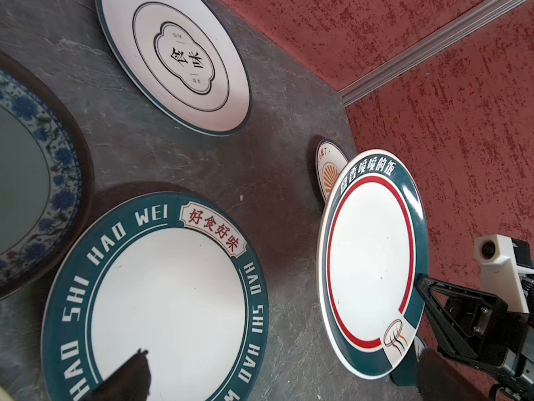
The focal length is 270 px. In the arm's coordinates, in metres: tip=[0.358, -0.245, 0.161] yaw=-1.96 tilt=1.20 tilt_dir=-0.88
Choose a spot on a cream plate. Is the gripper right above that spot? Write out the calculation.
Cream plate: pixel (174, 49)
Spot straight below the gripper: (104, 370)
Offset right in the image ≈ -0.015 m, ignoring height (the point only appears right of the landing spot because of the viewpoint)
Offset up in the image ≈ 0.285 m
Image right, in the arm's axes = (cos(yaw), sin(yaw)) = (cos(-1.96), sin(-1.96)) = (-0.379, -0.925)
Image up, in the arm's axes = (-sin(yaw), cos(yaw)) = (0.925, -0.379)
Move = offset right · image right + offset up · image up = -0.015 · (-0.379, -0.925) + 0.285 · (0.925, -0.379) = (0.269, -0.094) m
New position = tip + move = (0.358, -0.245) + (0.269, -0.094) = (0.627, -0.339) m
Length of the move = √(0.269² + (-0.094)²) = 0.285 m
Lined up (within 0.02 m)? 0.285 ≥ 0.02, so no
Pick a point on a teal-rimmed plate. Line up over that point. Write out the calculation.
Teal-rimmed plate: pixel (158, 285)
Spot straight below the gripper: (104, 370)
Offset right in the image ≈ 0.022 m
Offset up in the image ≈ 0.055 m
Image right, in the arm's axes = (cos(yaw), sin(yaw)) = (cos(-1.96), sin(-1.96)) = (-0.379, -0.925)
Image up, in the arm's axes = (-sin(yaw), cos(yaw)) = (0.925, -0.379)
Move = offset right · image right + offset up · image up = 0.022 · (-0.379, -0.925) + 0.055 · (0.925, -0.379) = (0.043, -0.041) m
New position = tip + move = (0.358, -0.245) + (0.043, -0.041) = (0.401, -0.286) m
Length of the move = √(0.043² + (-0.041)²) = 0.059 m
Lined up to begin with (within 0.02 m)? 0.059 ≥ 0.02, so no
